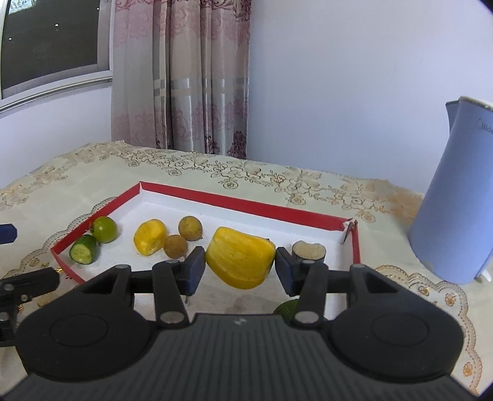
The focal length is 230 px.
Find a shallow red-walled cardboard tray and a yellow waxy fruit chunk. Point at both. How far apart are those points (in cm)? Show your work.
Shallow red-walled cardboard tray: at (246, 206), depth ≈ 29.8 cm
Yellow waxy fruit chunk: at (241, 258), depth ≈ 12.9 cm
Gap in the image plane ≈ 2.4 cm
Depth gap = 29.8 − 12.9 = 16.9 cm
Total distance = √(gap in the image plane² + depth gap²) = √(2.4² + 16.9²) = 17.1 cm
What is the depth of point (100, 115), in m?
0.828
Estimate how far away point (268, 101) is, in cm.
110.3
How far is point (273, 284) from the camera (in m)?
0.220
